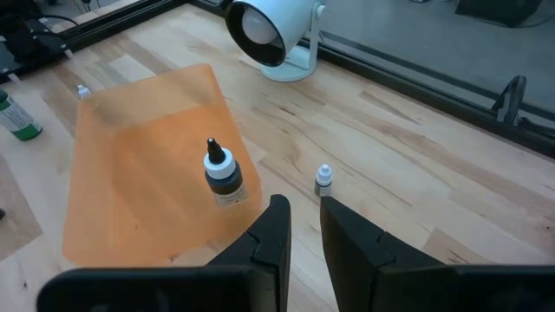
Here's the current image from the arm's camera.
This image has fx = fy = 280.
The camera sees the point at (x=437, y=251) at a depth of 11.5 inches.
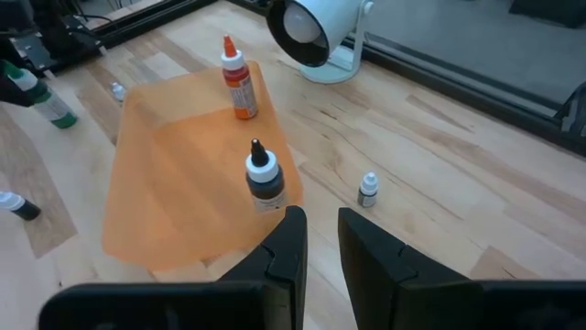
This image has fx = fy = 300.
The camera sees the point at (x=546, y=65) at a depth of 71.3 inches.
